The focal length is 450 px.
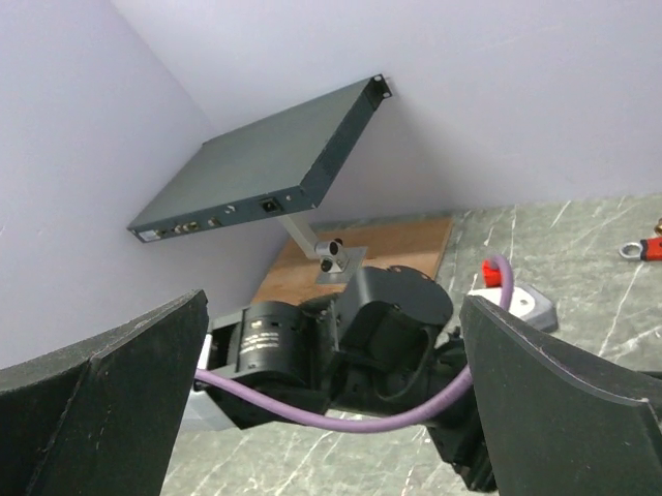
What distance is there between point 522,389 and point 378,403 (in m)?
0.241

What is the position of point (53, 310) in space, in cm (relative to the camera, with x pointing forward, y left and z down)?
(78.5, 47.6, 10.7)

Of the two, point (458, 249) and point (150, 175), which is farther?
point (150, 175)

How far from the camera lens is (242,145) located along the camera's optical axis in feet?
2.758

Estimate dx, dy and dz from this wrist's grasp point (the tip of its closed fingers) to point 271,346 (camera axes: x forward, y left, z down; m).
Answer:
(0.153, 0.040, 0.048)

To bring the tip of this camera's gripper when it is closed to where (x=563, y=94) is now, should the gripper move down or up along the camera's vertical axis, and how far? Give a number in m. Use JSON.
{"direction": "up", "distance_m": 0.235}

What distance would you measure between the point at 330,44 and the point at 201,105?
378 mm

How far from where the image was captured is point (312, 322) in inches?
13.13

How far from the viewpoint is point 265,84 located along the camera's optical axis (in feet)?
2.811

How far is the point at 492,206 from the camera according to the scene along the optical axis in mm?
832

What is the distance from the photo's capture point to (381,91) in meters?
0.743

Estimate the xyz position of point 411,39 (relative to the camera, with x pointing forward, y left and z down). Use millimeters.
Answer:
(659, -120, -310)

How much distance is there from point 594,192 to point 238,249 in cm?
75.1

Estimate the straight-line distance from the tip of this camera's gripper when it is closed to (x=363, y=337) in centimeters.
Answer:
15.0

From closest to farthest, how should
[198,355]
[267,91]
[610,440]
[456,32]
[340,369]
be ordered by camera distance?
[610,440] → [198,355] → [340,369] → [456,32] → [267,91]

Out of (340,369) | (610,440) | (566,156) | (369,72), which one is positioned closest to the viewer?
(610,440)

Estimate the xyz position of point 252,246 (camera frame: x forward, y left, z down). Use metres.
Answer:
(1.109, 0.190, -0.004)

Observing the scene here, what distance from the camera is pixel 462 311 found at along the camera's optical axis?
147mm

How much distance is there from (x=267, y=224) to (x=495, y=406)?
3.470 ft

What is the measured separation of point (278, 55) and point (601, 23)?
503 millimetres

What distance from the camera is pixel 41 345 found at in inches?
30.33

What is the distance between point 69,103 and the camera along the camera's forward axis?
0.807m

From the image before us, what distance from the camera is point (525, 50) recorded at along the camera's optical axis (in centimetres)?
59.2

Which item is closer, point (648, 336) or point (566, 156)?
point (648, 336)

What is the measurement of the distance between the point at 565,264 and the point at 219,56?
2.333ft

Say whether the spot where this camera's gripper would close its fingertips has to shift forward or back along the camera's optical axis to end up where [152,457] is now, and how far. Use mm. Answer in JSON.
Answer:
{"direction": "back", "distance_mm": 38}

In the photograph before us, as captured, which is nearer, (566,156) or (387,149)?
(566,156)
